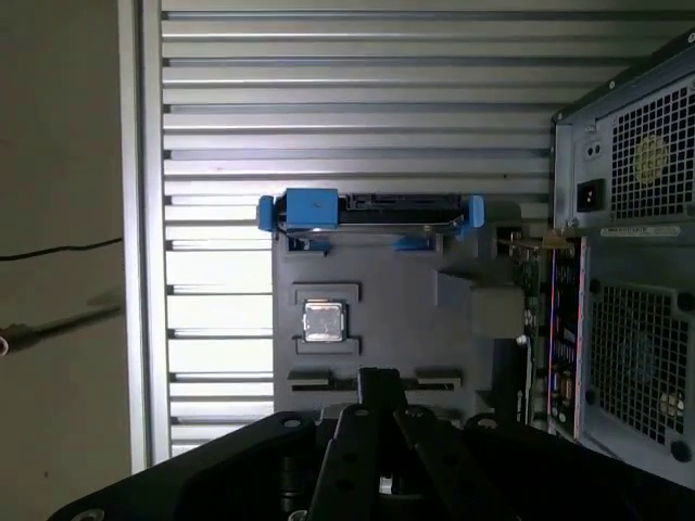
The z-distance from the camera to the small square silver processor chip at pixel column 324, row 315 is 0.360m.
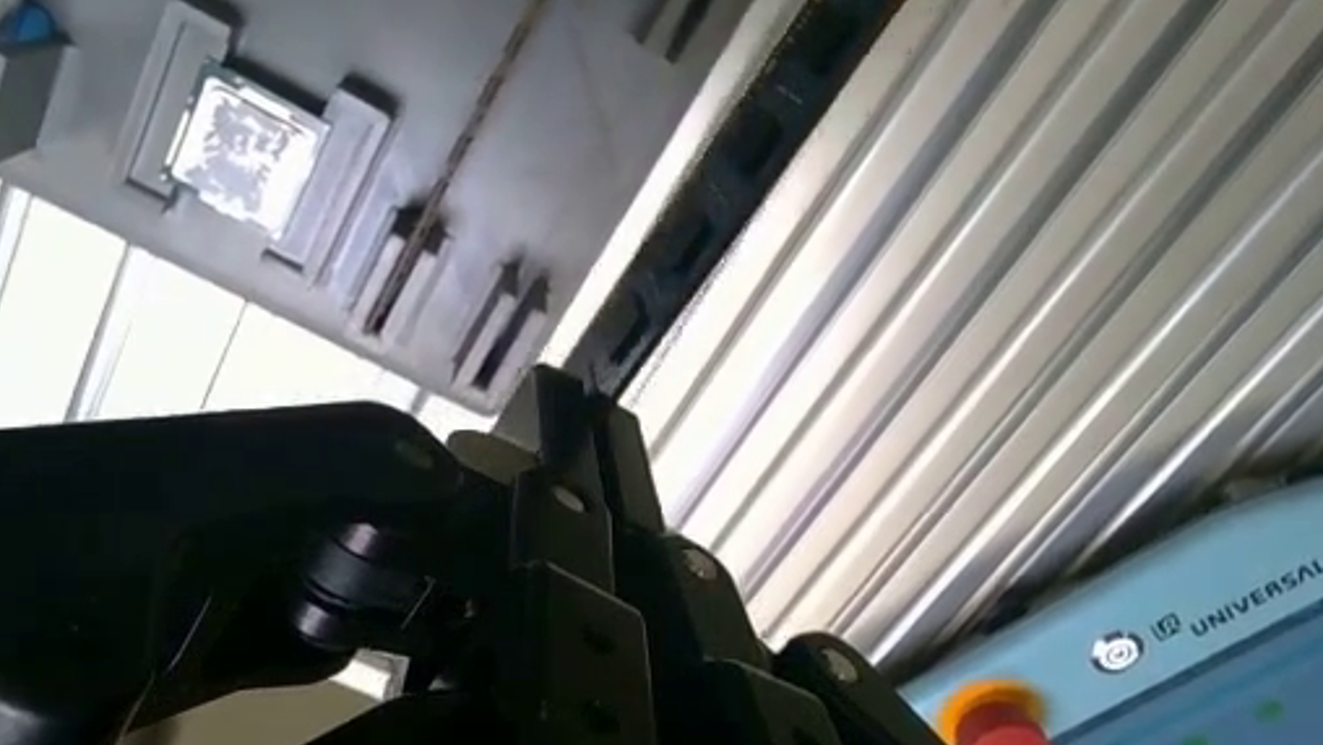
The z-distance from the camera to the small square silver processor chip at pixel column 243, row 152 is 0.286m.
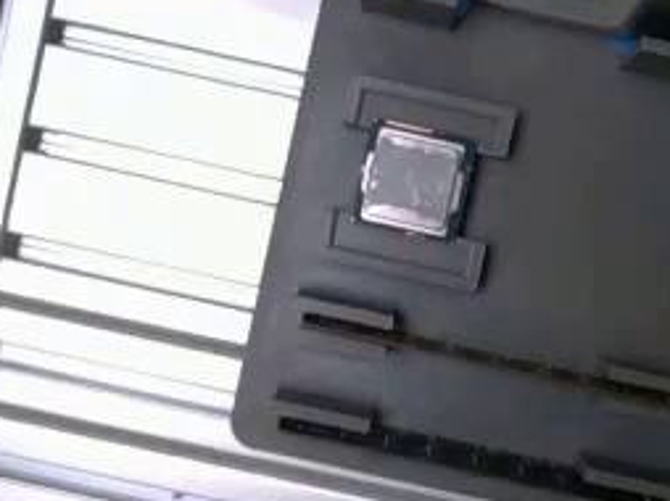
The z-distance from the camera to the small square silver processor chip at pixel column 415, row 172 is 0.356m.
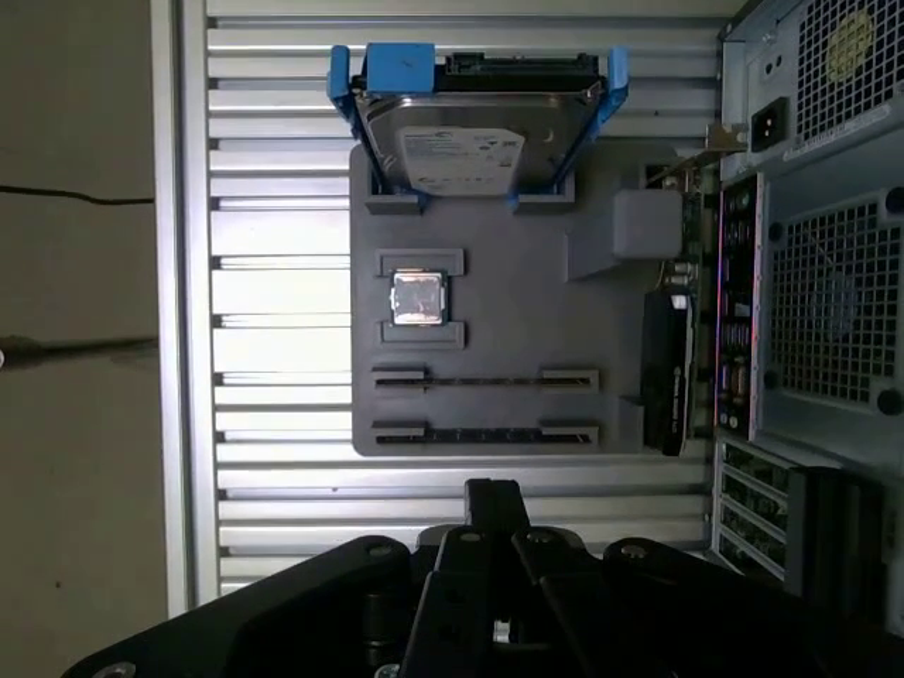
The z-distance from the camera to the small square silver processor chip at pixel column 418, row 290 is 0.356m.
